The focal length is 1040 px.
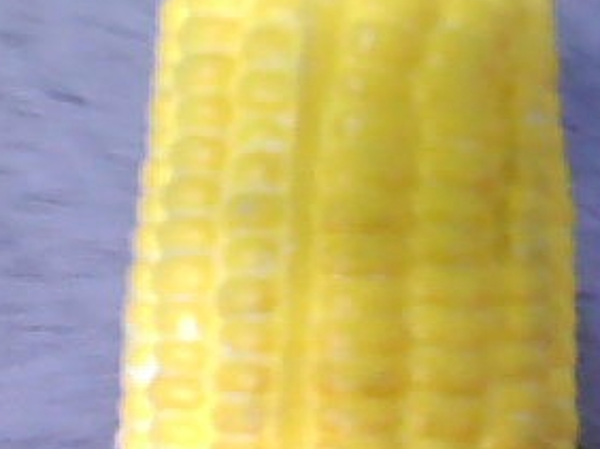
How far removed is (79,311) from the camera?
0.657 ft

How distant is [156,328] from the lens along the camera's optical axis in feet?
0.332

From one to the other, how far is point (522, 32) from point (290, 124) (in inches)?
1.02

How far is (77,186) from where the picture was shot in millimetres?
205

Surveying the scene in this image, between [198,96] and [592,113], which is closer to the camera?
[198,96]

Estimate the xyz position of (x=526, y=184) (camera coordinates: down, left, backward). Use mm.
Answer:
(-4, -22, -103)

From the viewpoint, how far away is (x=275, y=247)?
0.097 meters

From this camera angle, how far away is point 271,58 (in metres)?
0.101

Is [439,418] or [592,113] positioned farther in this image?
[592,113]

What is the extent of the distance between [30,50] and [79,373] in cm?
6.4

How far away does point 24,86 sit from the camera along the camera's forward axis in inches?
8.18

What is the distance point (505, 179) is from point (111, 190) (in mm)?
118

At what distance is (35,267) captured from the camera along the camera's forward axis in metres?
0.201

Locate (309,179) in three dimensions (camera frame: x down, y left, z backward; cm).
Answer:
(-0.4, -0.1, -9.7)

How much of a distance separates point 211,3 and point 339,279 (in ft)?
0.104

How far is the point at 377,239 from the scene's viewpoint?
96 mm
